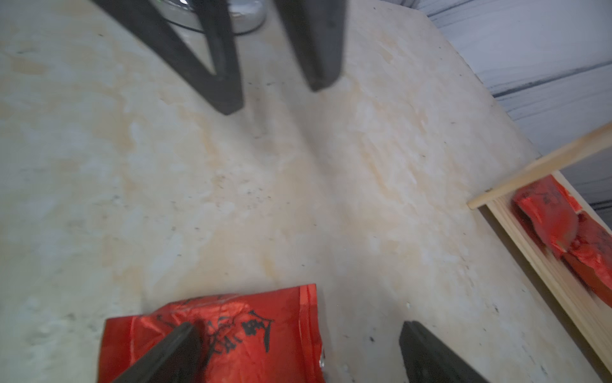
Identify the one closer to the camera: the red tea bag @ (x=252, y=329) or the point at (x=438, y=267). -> Of the red tea bag @ (x=252, y=329) and the point at (x=438, y=267), the one in front from the camera's view is the red tea bag @ (x=252, y=329).
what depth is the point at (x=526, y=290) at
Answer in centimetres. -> The point at (x=526, y=290) has a depth from the camera of 20.2 centimetres.
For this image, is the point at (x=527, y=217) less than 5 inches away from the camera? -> Nope.
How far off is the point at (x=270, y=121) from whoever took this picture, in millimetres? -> The distance from the camera to the point at (x=270, y=121) is 181 millimetres.
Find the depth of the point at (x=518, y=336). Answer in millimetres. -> From the viewpoint of this photo, the point at (x=518, y=336) is 176 millimetres away.
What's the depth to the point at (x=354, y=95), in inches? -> From the viewpoint of this photo, the point at (x=354, y=95) is 9.4 inches away.
